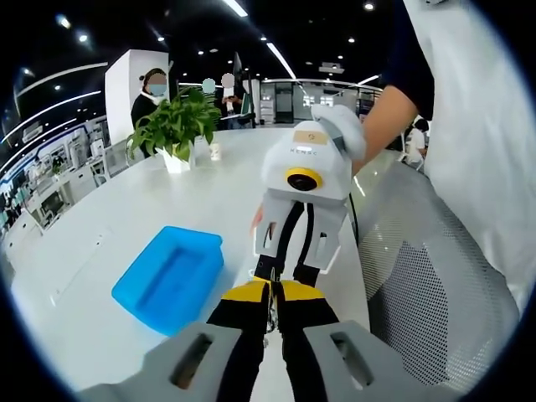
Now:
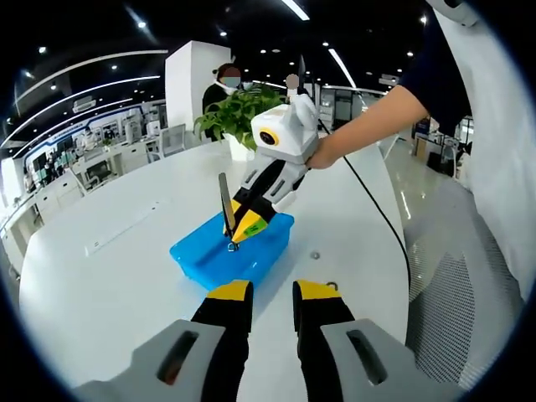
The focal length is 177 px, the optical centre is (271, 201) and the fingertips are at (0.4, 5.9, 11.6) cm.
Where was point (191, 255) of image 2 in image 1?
[132, 294]
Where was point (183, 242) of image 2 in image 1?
[124, 279]
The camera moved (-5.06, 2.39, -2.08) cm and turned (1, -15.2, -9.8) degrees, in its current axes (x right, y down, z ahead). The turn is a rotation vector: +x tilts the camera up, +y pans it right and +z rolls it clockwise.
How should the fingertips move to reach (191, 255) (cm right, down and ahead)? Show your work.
Same point in image 1: (132, 294)
Lens distortion: too large to triangulate
Depth by eye ≈ 24.8 cm
Right of the camera ≈ -12.6 cm
Down from the camera ≈ 8.5 cm
Offset = (right, down, depth) - fingertips = (-12.6, 8.5, 24.8) - (0.4, 5.9, 11.6) = (-13.0, 2.6, 13.2) cm
Between the fingers? no
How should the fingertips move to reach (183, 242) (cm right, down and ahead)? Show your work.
Same point in image 1: (124, 279)
Lens distortion: too large to triangulate
Depth by eye ≈ 23.4 cm
Right of the camera ≈ -13.0 cm
Down from the camera ≈ 6.0 cm
Offset = (right, down, depth) - fingertips = (-13.0, 6.0, 23.4) - (0.4, 5.9, 11.6) = (-13.4, 0.1, 11.8) cm
Between the fingers? no
